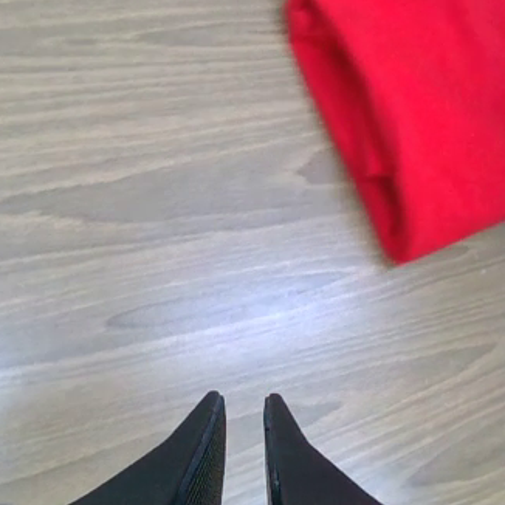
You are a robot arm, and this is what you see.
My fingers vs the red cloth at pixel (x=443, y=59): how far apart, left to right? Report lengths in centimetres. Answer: Lining my fingers up with the red cloth takes a sideways move of 13.1 cm right.
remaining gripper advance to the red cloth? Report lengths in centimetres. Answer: In the gripper's forward direction, the gap from the tips to the red cloth measures 33.9 cm.
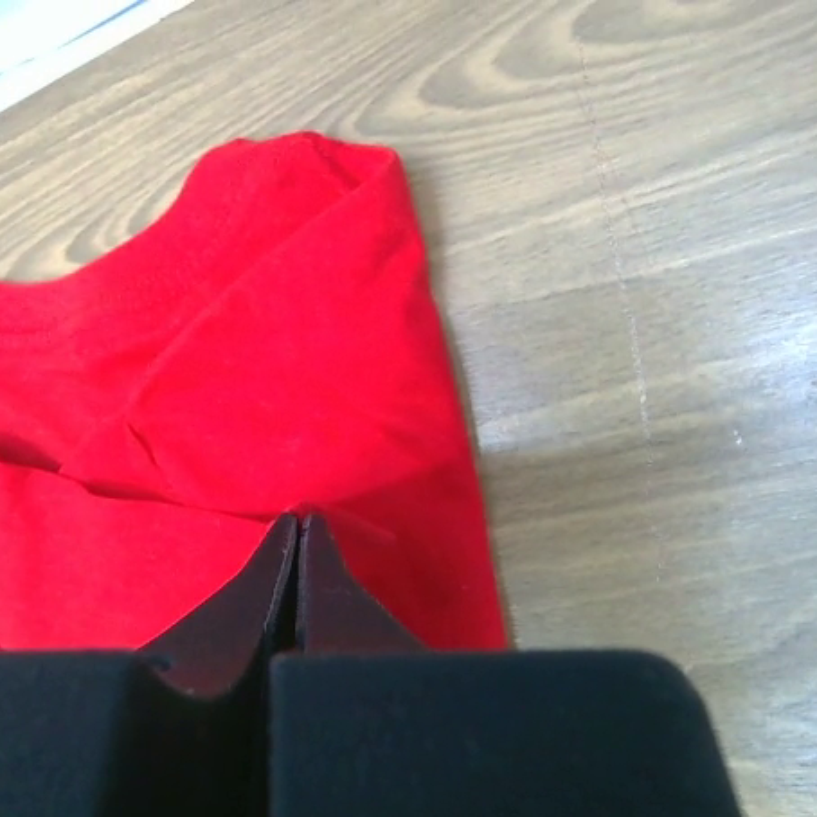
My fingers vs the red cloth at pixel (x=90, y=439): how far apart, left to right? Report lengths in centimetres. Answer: Lining my fingers up with the red cloth takes a sideways move of 7.5 cm left.
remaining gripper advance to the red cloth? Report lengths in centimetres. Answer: In the gripper's forward direction, the gap from the tips to the red cloth measures 7.5 cm.
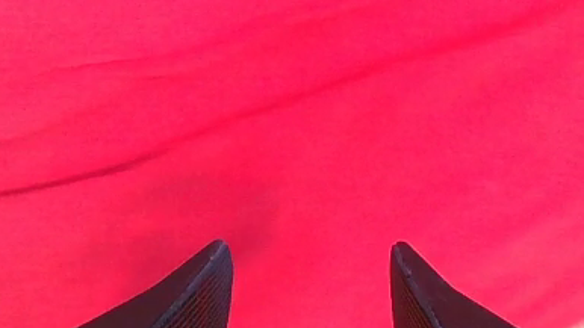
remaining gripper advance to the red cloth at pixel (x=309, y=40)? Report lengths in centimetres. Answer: In the gripper's forward direction, the gap from the tips to the red cloth measures 5.7 cm.
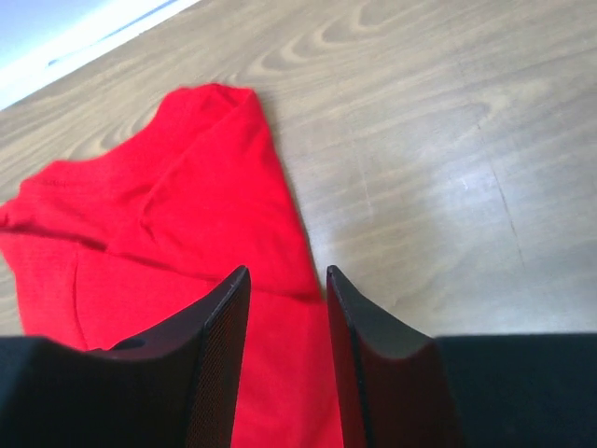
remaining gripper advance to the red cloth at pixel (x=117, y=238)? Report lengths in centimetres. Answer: In the gripper's forward direction, the gap from the tips to the red cloth measures 8.2 cm.
